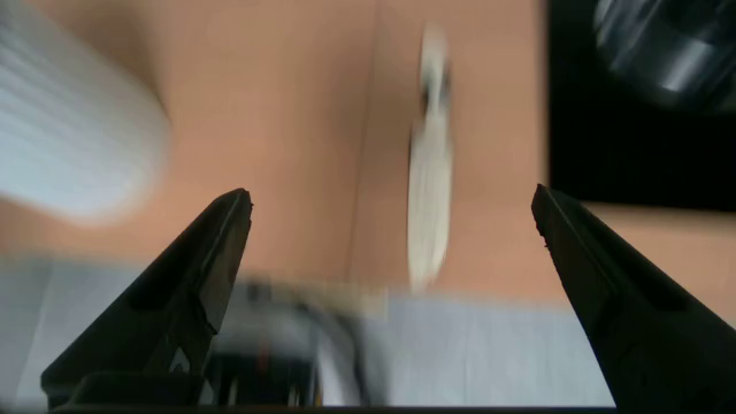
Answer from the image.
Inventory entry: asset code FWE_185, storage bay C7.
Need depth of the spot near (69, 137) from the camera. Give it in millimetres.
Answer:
309 mm
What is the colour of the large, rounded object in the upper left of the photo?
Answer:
White
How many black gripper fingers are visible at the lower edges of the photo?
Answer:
Two fingers
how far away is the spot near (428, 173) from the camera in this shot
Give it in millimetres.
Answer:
406 mm
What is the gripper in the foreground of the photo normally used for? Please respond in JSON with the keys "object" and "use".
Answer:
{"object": "gripper", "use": "grasping and holding objects"}
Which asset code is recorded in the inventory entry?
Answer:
The recorded asset code is FWE_185.
